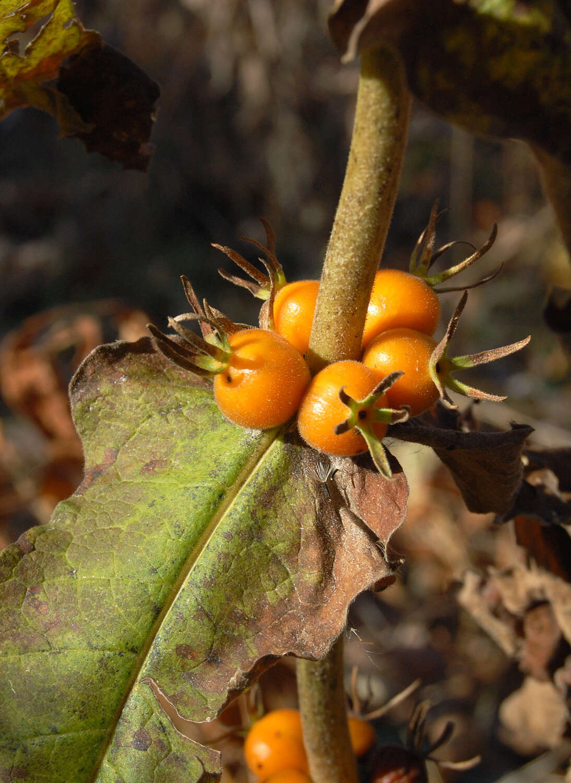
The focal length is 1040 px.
How far does the ripe orange fruit at (261, 380) lie from the point of view of this shot?
3 inches
So how far away from us is the cluster of orange berries at (341, 386) in this picture?
3 inches
Please compute the straight-line distance between pixel (486, 486) and the ripe orange fruit at (261, 380).
1 inch
From the camera, how far is the spiky sepal at (463, 363)?
4 inches
I'd like the distance from the camera to pixel (235, 456).
4 inches
